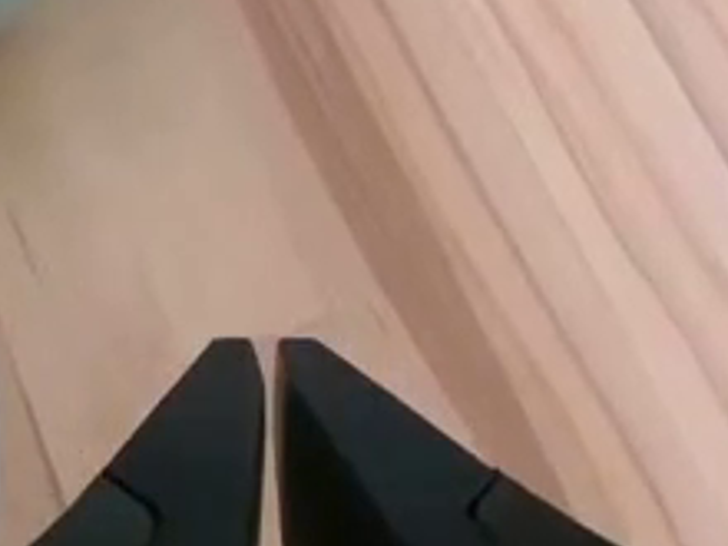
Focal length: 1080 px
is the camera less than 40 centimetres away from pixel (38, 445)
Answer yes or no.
yes
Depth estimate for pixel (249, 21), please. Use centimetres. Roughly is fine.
Depth: 36 centimetres.
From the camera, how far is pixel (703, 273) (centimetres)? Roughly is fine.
Somewhere near 38 centimetres.
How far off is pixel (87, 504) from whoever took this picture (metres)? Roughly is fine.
Roughly 0.07 metres from the viewpoint.
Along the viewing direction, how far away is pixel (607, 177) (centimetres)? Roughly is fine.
Pixel (607, 177) sits about 38 centimetres away.
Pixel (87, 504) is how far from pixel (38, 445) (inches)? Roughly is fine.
roughly 9 inches
